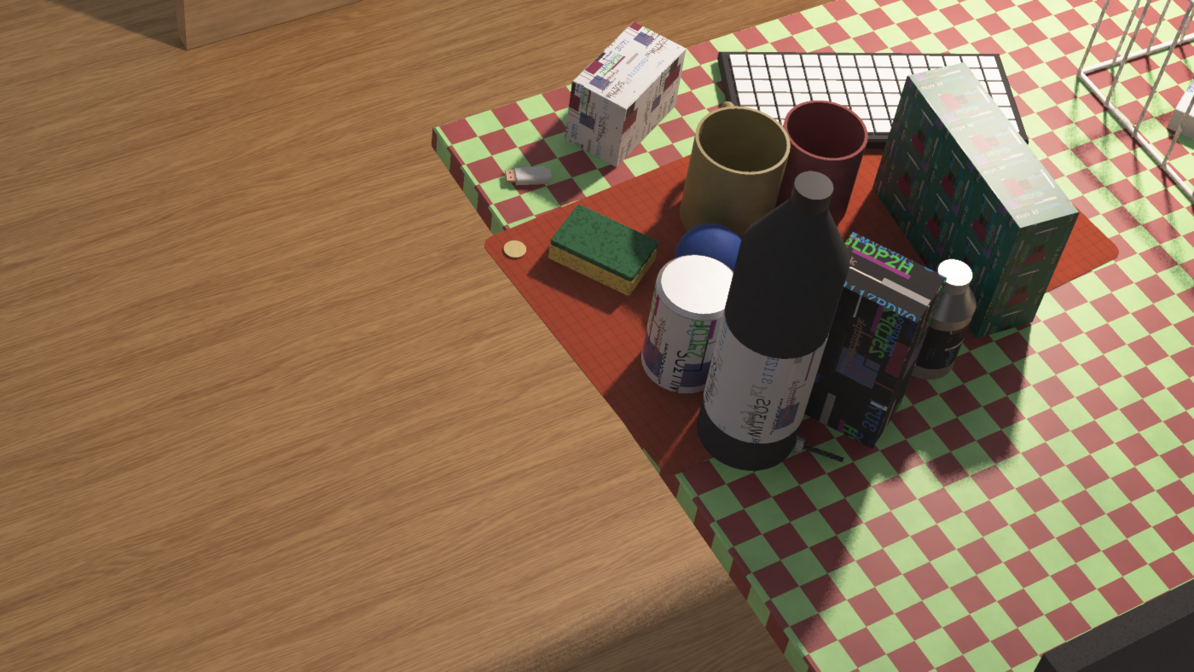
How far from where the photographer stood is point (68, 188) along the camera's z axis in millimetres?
3063

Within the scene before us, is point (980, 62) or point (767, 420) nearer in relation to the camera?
point (767, 420)

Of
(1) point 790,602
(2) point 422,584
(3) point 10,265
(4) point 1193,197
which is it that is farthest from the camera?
(3) point 10,265

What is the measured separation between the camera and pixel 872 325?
1640 mm

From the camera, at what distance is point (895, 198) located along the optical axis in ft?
6.273

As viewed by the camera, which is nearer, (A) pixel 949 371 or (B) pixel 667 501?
(A) pixel 949 371

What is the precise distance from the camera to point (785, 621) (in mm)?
1623

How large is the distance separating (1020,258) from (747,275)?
33.5 centimetres

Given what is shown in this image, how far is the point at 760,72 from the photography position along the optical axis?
6.614 ft

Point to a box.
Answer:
(873, 340)

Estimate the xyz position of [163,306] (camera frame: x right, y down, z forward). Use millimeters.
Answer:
(-642, -44, 2935)

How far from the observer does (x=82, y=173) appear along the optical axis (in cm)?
308.6

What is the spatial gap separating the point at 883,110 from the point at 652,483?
3.146 ft

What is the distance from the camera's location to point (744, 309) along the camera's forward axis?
1.576m

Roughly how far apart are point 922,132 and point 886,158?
0.260ft

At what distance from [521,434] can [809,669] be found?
1294 millimetres

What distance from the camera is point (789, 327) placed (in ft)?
5.136

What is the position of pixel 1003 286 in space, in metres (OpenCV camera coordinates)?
(0.366, -0.045, 1.787)
